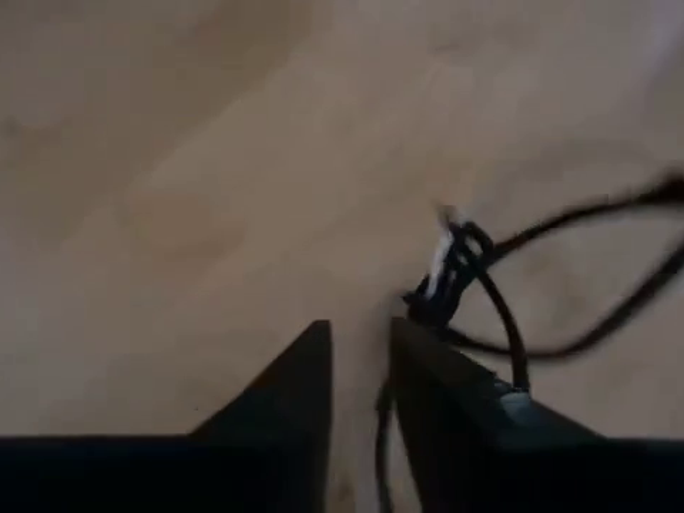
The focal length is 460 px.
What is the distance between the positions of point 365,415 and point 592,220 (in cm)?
11.9

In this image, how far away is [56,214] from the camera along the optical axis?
155mm

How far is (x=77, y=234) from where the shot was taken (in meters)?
0.15

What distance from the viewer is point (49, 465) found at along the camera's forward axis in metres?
0.03

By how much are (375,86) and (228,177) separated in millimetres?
77

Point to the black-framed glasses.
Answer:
[569, 278]

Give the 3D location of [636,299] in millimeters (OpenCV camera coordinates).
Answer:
(108, 16, 175)

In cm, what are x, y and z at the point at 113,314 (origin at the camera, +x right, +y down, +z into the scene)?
(-7.4, 1.9, 14.4)

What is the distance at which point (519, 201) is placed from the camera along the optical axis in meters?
0.18

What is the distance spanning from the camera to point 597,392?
0.16 metres

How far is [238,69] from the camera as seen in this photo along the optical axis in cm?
19.3

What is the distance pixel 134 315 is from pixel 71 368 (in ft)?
0.08

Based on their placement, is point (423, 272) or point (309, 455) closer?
point (309, 455)

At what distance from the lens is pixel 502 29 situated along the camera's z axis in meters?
0.23

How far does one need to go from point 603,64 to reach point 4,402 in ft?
0.91

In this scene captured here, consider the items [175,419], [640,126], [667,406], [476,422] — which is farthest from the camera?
[640,126]

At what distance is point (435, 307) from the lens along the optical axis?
161 mm

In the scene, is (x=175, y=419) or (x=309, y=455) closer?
(x=309, y=455)
